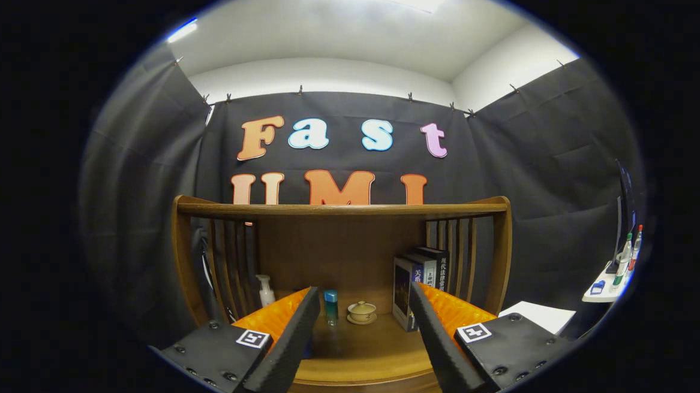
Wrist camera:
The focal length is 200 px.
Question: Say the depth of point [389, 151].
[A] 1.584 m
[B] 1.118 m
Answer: [B] 1.118 m

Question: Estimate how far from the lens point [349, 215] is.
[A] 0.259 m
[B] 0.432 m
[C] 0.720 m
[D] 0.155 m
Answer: [A] 0.259 m

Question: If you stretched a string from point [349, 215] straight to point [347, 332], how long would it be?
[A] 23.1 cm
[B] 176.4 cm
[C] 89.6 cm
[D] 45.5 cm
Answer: [D] 45.5 cm

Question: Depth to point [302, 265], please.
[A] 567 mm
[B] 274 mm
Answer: [A] 567 mm

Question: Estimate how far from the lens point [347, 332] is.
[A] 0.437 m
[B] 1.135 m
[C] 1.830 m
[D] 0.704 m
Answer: [A] 0.437 m

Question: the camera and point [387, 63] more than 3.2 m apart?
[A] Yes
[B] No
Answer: [B] No

